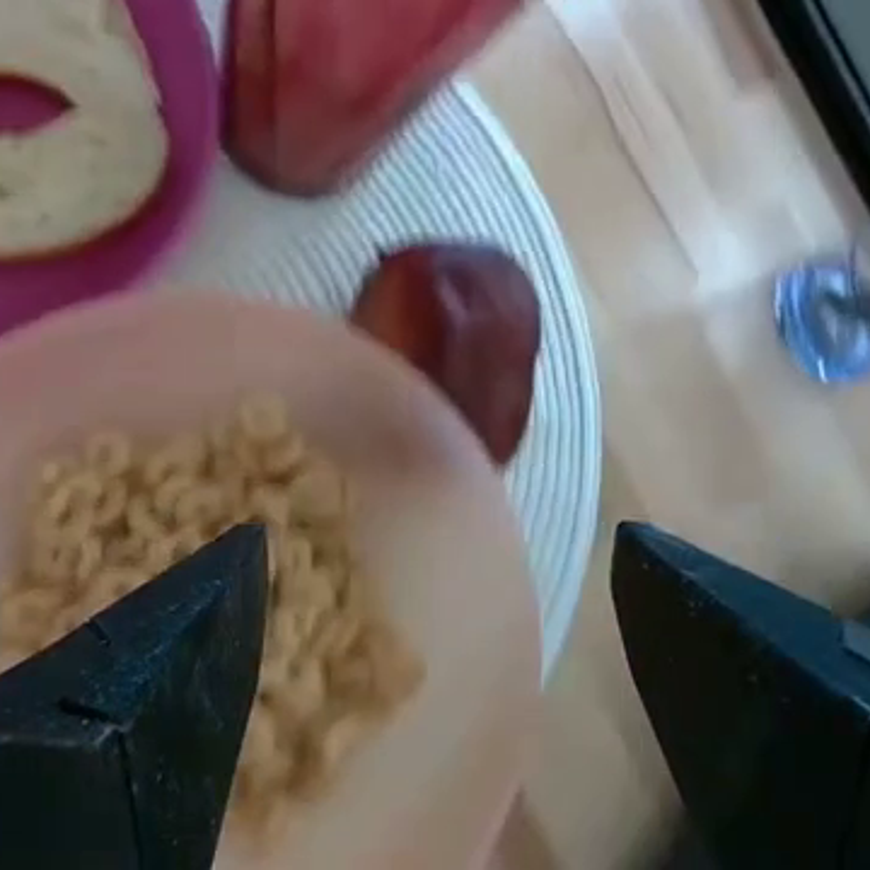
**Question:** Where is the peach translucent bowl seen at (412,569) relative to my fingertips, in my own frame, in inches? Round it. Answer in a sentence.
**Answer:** For the jaws to reach the peach translucent bowl seen at (412,569), they need to travel 0 inches left, 3 inches down and 5 inches forward.

